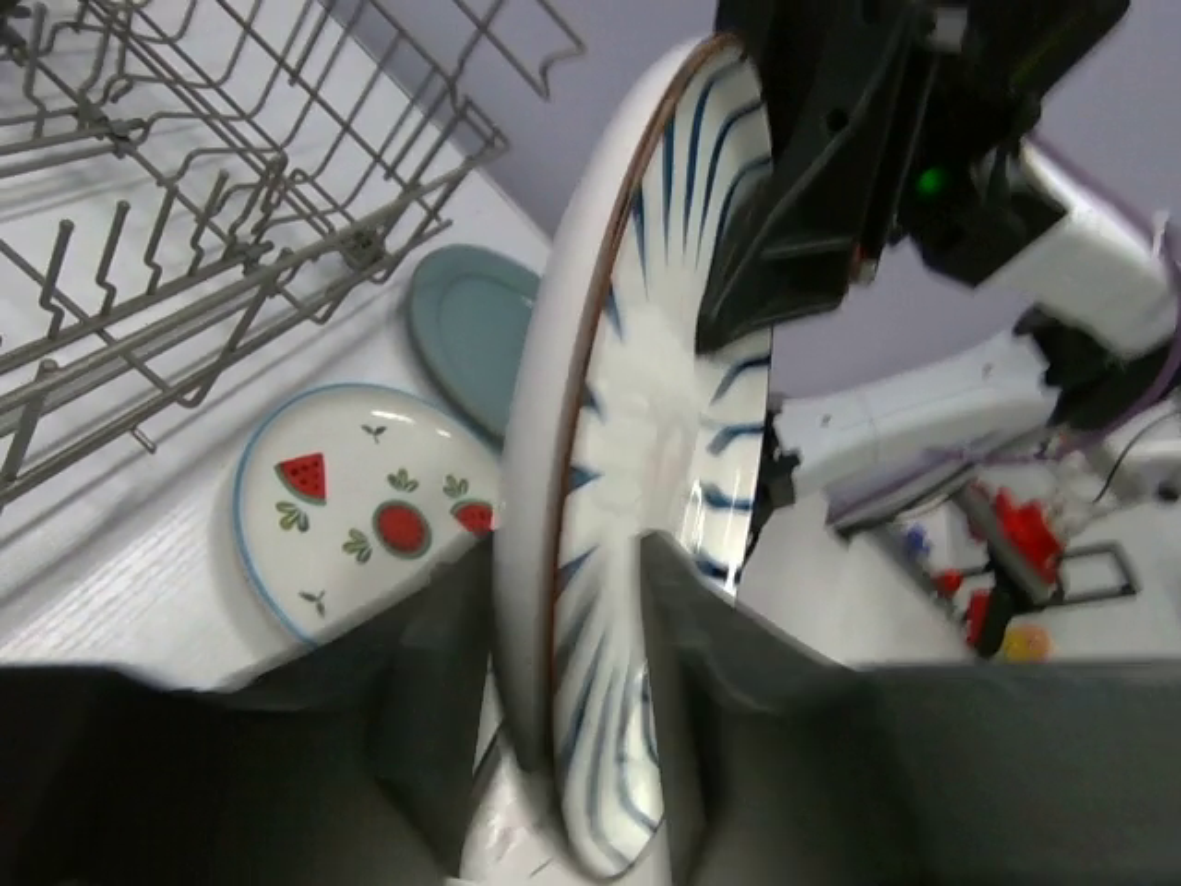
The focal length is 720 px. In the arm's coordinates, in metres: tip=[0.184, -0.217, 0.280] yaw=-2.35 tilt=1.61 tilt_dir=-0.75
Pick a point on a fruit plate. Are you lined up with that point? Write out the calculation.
Fruit plate: at (360, 526)
Where the gripper would land, going straight down: (172, 820)
Offset right in the image ≈ 0.045 m
Offset up in the image ≈ 0.169 m
Image right, in the arm's axes = (cos(yaw), sin(yaw)) = (cos(-2.35), sin(-2.35)) = (-0.703, -0.711)
Image up, in the arm's axes = (-sin(yaw), cos(yaw)) = (0.711, -0.703)
Move = offset right * image right + offset up * image up = 0.045 * (-0.703, -0.711) + 0.169 * (0.711, -0.703) = (0.089, -0.151) m
New position = tip + move = (0.184, -0.217) + (0.089, -0.151) = (0.273, -0.368) m
Length of the move = sqrt(0.089^2 + (-0.151)^2) = 0.175 m
Lined up (within 0.02 m)? 0.175 >= 0.02, so no
